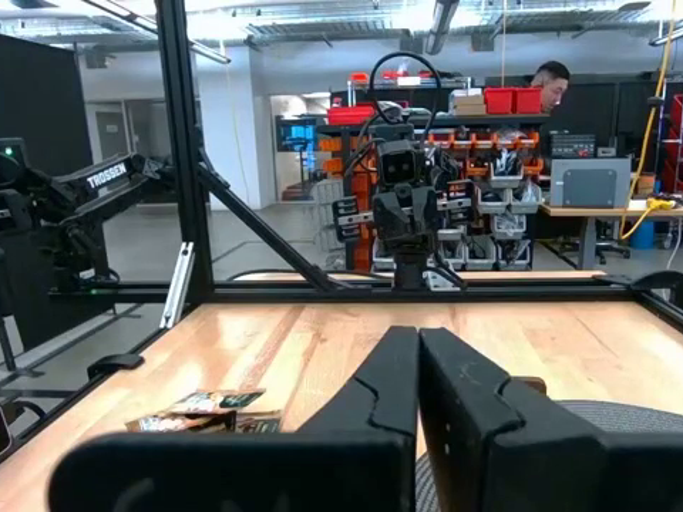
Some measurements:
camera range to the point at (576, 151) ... 106.4 in
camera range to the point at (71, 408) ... 19.2 in
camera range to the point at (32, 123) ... 100.5 in
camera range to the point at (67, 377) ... 91.3 in
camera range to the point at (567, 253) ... 107.8 in
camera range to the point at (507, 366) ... 20.6 in
